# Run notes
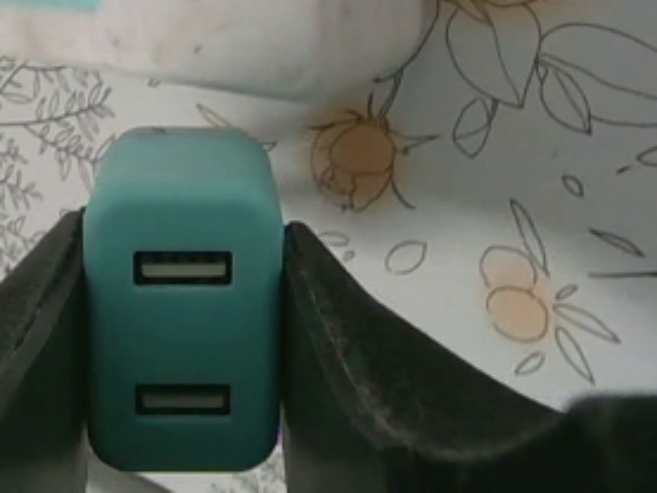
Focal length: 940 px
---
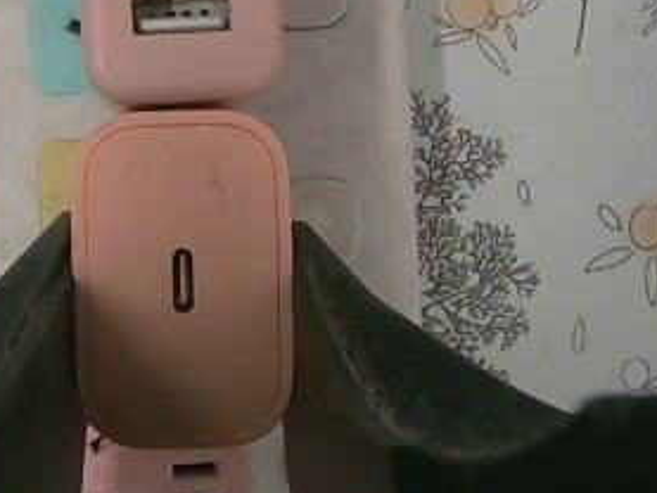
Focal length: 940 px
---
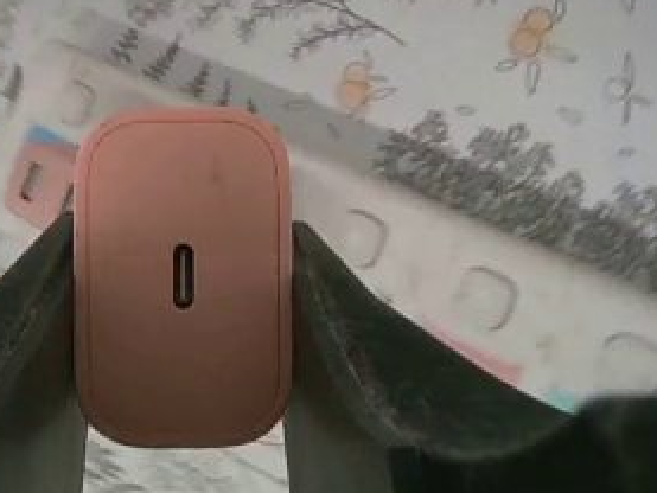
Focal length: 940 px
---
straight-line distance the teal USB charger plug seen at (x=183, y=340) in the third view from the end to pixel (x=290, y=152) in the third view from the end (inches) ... 2.5
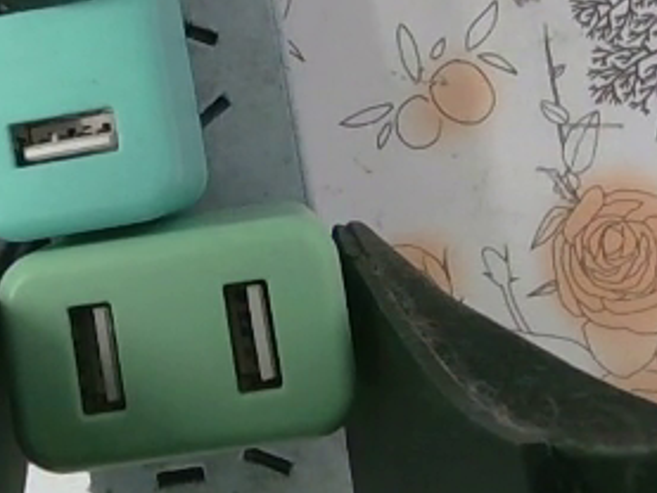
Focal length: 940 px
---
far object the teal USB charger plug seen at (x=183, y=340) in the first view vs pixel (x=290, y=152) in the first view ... pixel (x=290, y=152) in the first view
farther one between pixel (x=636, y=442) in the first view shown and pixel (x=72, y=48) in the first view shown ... pixel (x=72, y=48) in the first view shown
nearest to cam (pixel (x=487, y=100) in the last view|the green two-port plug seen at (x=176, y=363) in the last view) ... green two-port plug seen at (x=176, y=363) in the last view
